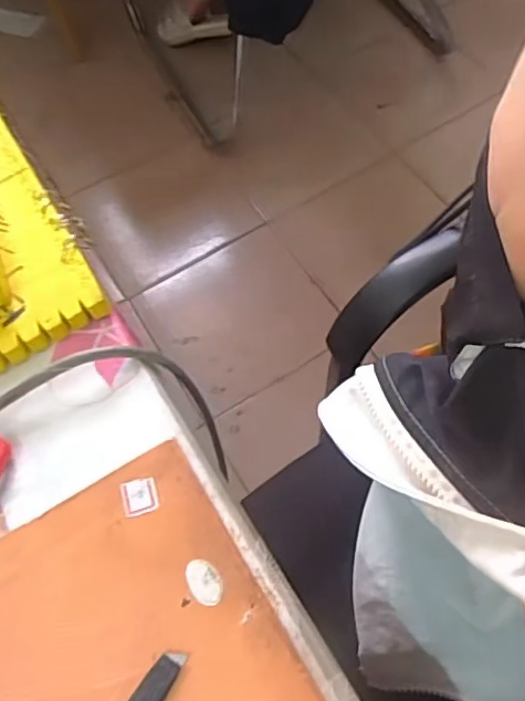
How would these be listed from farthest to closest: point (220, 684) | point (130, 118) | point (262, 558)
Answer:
point (130, 118)
point (262, 558)
point (220, 684)

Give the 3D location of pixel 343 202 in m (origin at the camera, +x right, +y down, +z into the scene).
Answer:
(0.169, -0.287, 1.252)

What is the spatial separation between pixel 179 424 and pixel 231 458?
2.355 feet

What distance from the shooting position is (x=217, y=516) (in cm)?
26.9

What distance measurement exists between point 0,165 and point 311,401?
0.736 m

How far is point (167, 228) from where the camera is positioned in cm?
128.1

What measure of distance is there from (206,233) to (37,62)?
63.6 centimetres

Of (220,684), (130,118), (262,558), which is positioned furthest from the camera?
(130,118)

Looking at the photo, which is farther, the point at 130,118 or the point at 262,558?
the point at 130,118

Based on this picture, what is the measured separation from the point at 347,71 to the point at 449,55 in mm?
220

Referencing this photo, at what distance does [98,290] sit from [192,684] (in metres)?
0.191

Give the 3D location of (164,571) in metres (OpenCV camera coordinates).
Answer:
(-0.040, 0.094, 0.260)

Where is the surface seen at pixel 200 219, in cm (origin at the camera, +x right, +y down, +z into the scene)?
(-11.3, -25.2, 126.8)

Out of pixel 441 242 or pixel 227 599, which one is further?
pixel 441 242

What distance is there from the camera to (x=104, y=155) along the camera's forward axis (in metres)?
1.342

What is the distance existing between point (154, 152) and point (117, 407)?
1151 mm

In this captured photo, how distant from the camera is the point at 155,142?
1.372m

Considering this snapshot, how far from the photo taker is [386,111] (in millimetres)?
1340

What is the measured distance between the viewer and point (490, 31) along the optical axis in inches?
54.58

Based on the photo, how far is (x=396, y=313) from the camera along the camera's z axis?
0.422 metres

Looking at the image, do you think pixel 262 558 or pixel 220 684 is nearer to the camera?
pixel 220 684

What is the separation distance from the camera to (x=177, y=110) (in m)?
1.417

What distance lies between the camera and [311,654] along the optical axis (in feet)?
0.783
